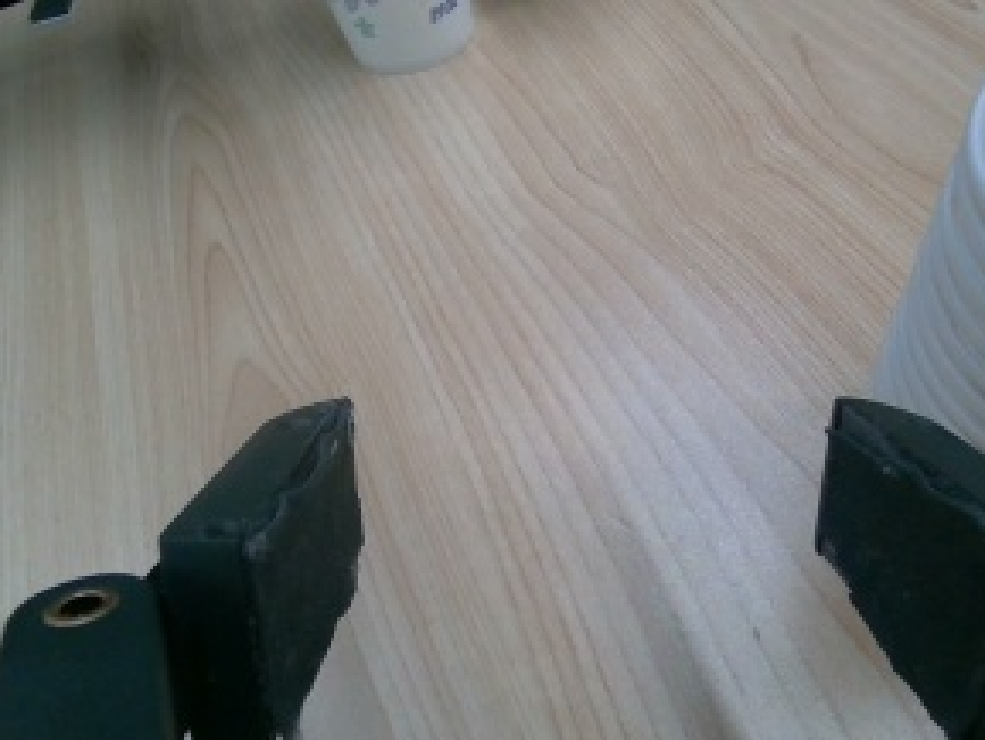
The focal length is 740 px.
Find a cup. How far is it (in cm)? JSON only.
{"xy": [407, 35], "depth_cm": 29.5}
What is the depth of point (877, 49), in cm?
26.1
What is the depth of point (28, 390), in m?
0.242
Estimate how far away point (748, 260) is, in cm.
21.8
